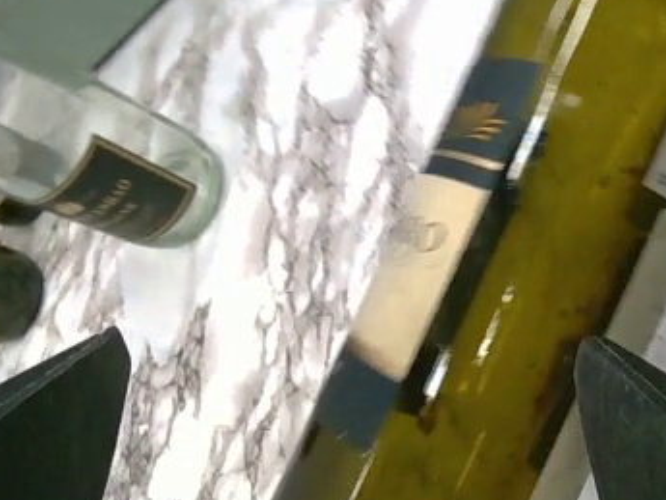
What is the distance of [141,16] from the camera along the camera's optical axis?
23.74 inches

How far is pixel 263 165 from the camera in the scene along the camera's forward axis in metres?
0.492

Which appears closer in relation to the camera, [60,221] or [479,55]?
[479,55]

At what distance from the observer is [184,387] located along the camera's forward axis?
0.477m

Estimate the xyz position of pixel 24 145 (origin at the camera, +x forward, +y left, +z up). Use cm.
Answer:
(40.0, 15.8, 5.4)

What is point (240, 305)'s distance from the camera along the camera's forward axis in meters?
0.470

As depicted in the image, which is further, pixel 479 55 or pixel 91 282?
pixel 91 282

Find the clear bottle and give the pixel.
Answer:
(128, 182)

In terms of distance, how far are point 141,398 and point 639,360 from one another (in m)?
0.416

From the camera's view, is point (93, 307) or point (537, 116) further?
point (93, 307)

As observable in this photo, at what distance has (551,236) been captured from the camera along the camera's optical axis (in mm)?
168

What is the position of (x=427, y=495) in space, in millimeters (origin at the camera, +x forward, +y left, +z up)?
(176, -22, -58)

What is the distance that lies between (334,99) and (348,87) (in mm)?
11

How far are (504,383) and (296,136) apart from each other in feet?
1.096

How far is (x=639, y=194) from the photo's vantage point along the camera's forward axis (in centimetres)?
16.5

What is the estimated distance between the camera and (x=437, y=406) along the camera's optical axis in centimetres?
17.5

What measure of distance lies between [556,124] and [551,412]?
67mm

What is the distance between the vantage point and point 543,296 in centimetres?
16.9
